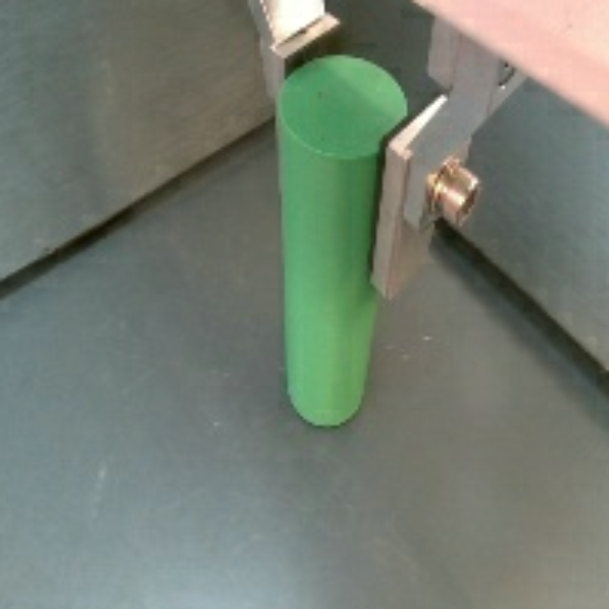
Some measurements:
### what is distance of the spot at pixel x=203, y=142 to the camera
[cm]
25.6 centimeters or so.

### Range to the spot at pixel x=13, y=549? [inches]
I'd say 6.6 inches.

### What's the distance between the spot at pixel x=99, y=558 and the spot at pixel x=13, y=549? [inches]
Close to 1.2 inches.

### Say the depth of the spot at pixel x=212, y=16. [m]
I'd say 0.254 meters.

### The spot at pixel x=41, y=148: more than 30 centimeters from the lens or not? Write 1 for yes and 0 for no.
0

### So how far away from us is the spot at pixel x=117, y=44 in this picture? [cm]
That's 23.3 centimeters.

